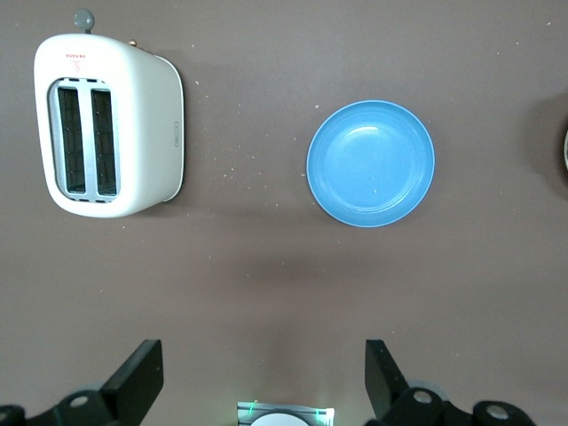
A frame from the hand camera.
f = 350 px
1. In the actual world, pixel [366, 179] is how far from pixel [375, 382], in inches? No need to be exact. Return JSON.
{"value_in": 18}
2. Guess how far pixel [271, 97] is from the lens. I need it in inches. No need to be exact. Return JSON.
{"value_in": 22}
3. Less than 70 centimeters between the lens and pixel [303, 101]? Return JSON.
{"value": true}
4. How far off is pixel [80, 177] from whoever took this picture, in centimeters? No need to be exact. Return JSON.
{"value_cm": 46}
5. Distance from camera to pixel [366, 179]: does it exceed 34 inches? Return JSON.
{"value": false}
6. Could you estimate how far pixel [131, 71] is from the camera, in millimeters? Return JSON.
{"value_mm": 405}
